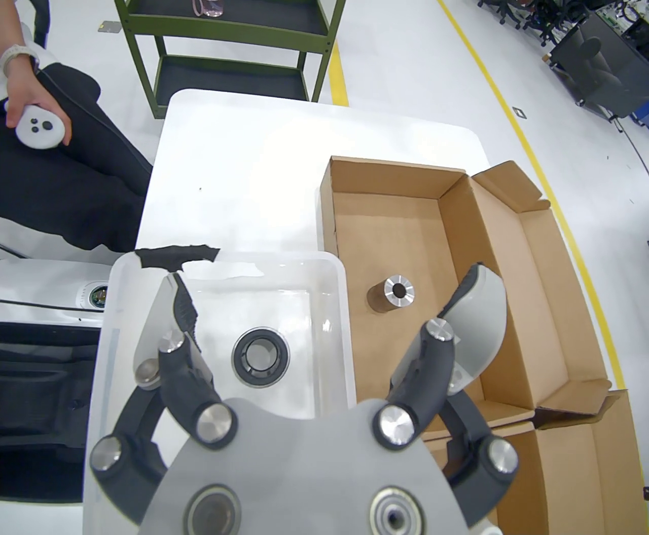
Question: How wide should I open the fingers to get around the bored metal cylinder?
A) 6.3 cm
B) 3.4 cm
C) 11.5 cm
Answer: B) 3.4 cm

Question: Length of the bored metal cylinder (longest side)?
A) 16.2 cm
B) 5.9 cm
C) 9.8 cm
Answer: B) 5.9 cm

